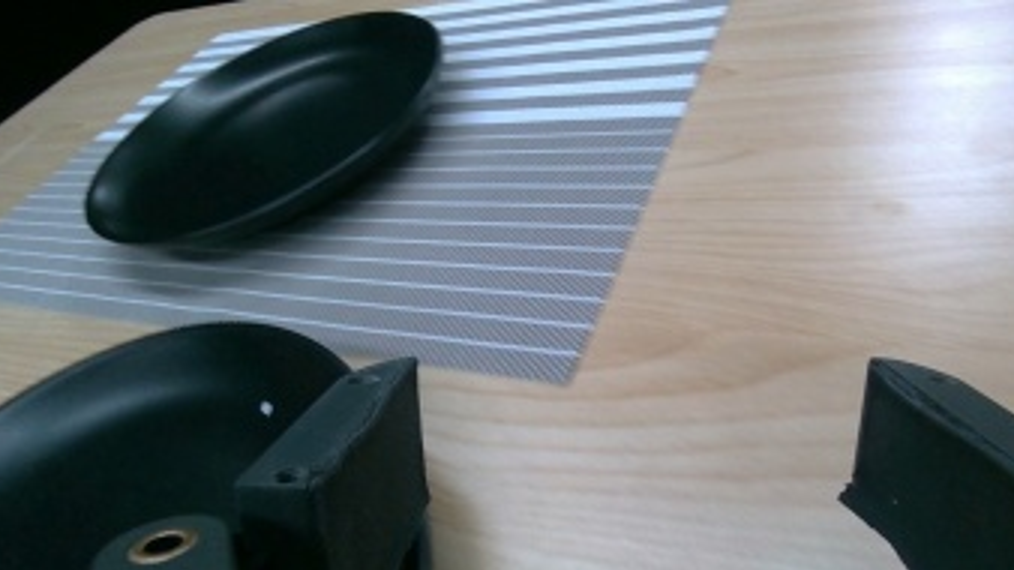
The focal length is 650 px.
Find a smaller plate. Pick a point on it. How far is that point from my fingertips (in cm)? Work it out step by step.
Where the fingertips would meet: pixel (638, 409), depth ≈ 11.2 cm
Smaller plate: pixel (268, 127), depth ≈ 39.8 cm
Ahead = object depth - fingertip depth = 39.8 - 11.2 = 28.6 cm
Right of the fingertips ≈ -20.4 cm
Down from the fingertips ≈ -15.2 cm
Distance = √(ahead² + right² + down²) = √(28.6² + (-20.4)² + (-15.2)²) = 38.3 cm
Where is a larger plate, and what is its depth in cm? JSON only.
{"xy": [103, 463], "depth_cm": 23.0}
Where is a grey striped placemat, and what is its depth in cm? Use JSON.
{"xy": [508, 226], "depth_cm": 27.9}
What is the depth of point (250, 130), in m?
0.400
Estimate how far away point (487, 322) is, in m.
0.247
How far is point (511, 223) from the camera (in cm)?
28.0
